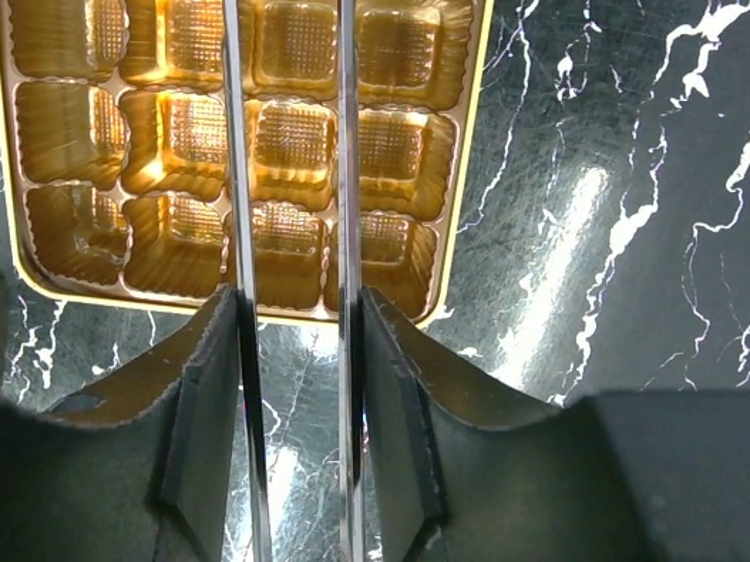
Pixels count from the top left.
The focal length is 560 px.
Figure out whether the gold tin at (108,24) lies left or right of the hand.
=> It's left for the gold tin at (108,24).
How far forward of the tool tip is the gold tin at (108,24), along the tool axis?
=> Roughly 14.1 cm ahead of the tips.
